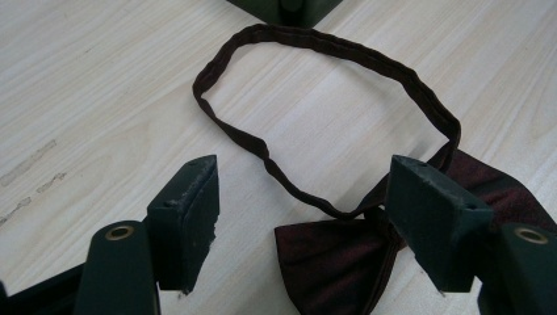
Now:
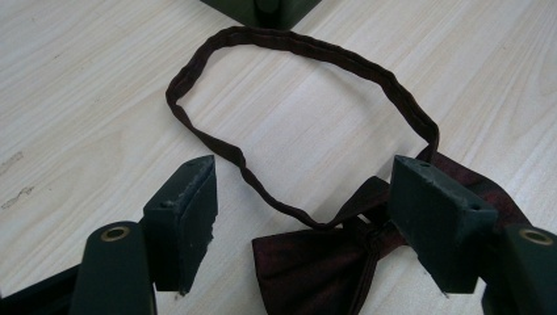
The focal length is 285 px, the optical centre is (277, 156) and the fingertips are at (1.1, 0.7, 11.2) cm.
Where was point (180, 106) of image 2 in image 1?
[204, 99]
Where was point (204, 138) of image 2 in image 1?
[228, 130]
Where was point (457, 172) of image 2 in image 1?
[478, 169]
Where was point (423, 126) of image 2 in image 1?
[445, 122]
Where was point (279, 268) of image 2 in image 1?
[301, 255]
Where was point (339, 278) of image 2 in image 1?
[360, 267]
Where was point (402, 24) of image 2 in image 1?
[423, 23]
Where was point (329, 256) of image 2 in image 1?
[350, 245]
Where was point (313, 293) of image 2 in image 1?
[334, 280]
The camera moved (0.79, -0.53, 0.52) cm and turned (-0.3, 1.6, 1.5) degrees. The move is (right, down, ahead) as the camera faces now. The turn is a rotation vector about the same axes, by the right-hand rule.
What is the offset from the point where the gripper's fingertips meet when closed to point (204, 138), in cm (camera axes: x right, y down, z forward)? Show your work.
Match in image 1: (228, 130)
Lens distortion: small
Corrected for the turn = (228, 130) rotated by (0.3, -1.6, -1.5) degrees = (219, 130)
Disparity in x = 219 − 204 = 15 px
Pixels from centre = 219 − 277 = -58 px
Depth = (focal length × move right − pixels from centre × move ahead) ÷ disparity = (285 × 0.79 − (-58) × 0.52) ÷ 15 = (225.15 − (-30.16)) ÷ 15 = 255.31 ÷ 15 = 17.0 cm
Right of the camera = (x − centre x) × depth ÷ focal length = (204 − 277) × 17.0 ÷ 285 = -4.4 cm
Down from the camera = (y − centre y) × depth ÷ focal length = (138 − 156) × 17.0 ÷ 285 = -1.1 cm
Offset = (right, down, depth) − fingertips = (-4.4, -1.1, 17.0) − (1.1, 0.7, 11.2) = (-5.5, -1.8, 5.8) cm
Between the fingers? no
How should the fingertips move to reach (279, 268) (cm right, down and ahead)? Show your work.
Match in image 1: (301, 255)
Lens distortion: small
Corrected for the turn = (301, 255) rotated by (0.3, -1.6, -1.5) degrees = (296, 253)
Disparity in x = 296 − 279 = 17 px
Pixels from centre = 296 − 277 = 19 px
Depth = (focal length × move right − pixels from centre × move ahead) ÷ disparity = (285 × 0.79 − 19 × 0.52) ÷ 17 = (225.15 − 9.88) ÷ 17 = 215.27 ÷ 17 = 12.7 cm
Right of the camera = (x − centre x) × depth ÷ focal length = (279 − 277) × 12.7 ÷ 285 = 0.1 cm
Down from the camera = (y − centre y) × depth ÷ focal length = (268 − 156) × 12.7 ÷ 285 = 5.0 cm
Offset = (right, down, depth) − fingertips = (0.1, 5.0, 12.7) − (1.1, 0.7, 11.2) = (-1.0, 4.3, 1.5) cm
Between the fingers? no
